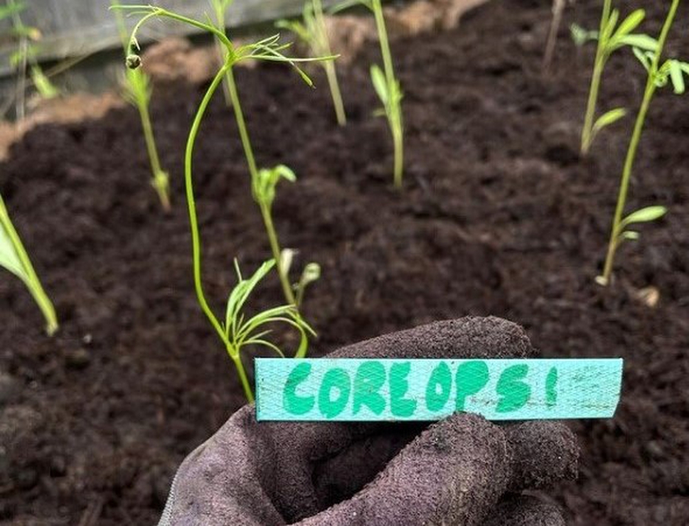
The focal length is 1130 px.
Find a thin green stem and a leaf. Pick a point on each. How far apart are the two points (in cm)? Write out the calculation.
Thin green stem: at (195, 231), depth: about 33.8 cm
Leaf: at (243, 293), depth: about 37.2 cm
Offset across the image: about 2.2 cm
Depth offset = 37.2 - 33.8 = 3.4 cm
Total distance = sqrt(offset across the image^2 + depth offset^2) = sqrt(2.2^2 + 3.4^2) = 4.0 cm
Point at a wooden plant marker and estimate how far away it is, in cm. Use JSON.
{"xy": [434, 389], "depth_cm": 32.4}
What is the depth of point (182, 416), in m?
0.476
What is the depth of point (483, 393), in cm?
32.4
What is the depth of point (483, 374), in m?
0.323
